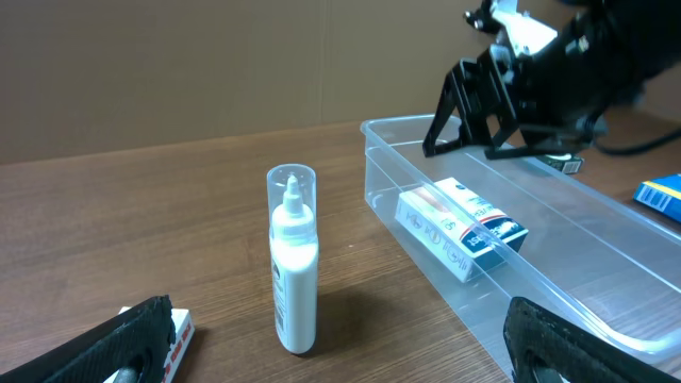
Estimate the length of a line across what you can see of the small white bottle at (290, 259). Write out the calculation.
Physical size ≈ 2.9 cm
Opposite edges: (271, 260), (317, 258)
Apparent size = √((317 − 271)² + (260 − 258)²) = 46 px
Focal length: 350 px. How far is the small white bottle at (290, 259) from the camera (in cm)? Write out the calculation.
Distance from the camera = focal length × physical size / apparent size = 350 × 2.9 / 46 = 22.1 cm
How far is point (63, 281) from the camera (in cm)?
30.8
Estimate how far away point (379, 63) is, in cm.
63.0
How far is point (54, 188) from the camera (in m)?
0.43
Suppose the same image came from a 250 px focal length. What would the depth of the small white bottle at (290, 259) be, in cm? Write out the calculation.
Distance from the camera = focal length × physical size / apparent size = 250 × 2.9 / 46 = 15.8 cm
